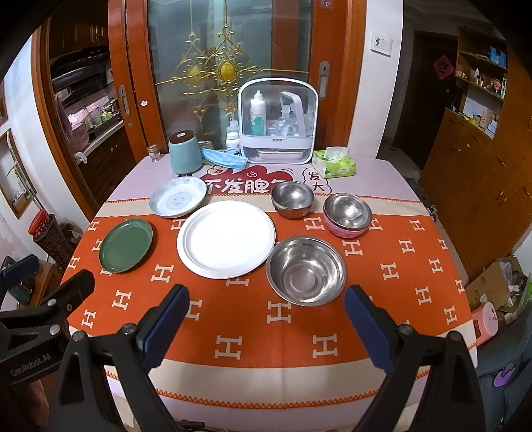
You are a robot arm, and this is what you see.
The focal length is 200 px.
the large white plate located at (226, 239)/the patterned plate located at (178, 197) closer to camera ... large white plate
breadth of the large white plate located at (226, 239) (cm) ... 22.4
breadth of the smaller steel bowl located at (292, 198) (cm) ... 10.4
